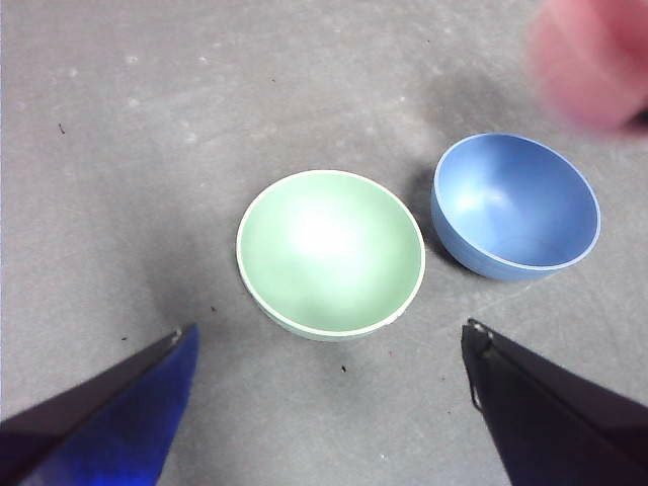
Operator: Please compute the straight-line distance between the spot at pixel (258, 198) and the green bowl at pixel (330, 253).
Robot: 93 millimetres
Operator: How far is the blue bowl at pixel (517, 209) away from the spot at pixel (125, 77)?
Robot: 465 millimetres
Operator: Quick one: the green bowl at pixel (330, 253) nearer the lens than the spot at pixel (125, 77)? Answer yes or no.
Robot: yes
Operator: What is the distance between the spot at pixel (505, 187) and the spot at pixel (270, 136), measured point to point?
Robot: 260 millimetres
